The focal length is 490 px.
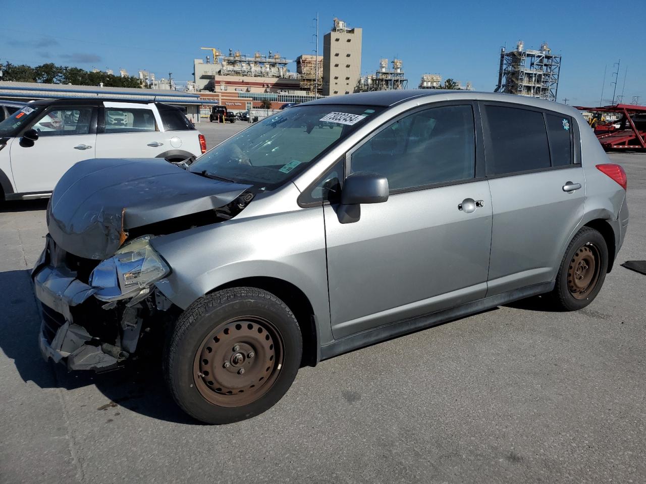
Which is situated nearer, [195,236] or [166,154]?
[195,236]

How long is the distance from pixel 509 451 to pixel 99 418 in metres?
2.19

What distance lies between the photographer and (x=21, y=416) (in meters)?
2.70

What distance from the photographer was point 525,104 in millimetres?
3857

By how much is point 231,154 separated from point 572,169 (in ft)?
8.91

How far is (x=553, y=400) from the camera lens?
2992 mm

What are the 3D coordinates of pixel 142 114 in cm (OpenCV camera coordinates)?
(-320, -226, 874)

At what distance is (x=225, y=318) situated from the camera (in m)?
2.52

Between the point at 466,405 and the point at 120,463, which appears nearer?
the point at 120,463

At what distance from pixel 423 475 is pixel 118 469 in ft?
4.71

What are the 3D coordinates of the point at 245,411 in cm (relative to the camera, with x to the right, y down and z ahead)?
(-42, 93, 270)

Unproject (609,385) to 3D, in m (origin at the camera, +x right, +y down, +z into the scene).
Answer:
(1.84, 0.92, 3.17)

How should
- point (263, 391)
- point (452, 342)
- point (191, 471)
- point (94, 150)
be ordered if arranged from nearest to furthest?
point (191, 471), point (263, 391), point (452, 342), point (94, 150)

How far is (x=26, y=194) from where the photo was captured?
7875 mm

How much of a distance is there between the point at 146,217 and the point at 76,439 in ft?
3.92

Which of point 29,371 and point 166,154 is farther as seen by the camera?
point 166,154

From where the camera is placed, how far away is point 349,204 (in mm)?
2836

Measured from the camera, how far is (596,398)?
3027mm

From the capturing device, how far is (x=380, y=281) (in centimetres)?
302

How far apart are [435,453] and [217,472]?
1078 mm

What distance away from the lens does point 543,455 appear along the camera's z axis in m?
2.49

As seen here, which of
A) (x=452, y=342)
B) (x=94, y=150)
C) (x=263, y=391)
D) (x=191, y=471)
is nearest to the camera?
(x=191, y=471)

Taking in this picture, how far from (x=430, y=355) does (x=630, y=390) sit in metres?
1.24
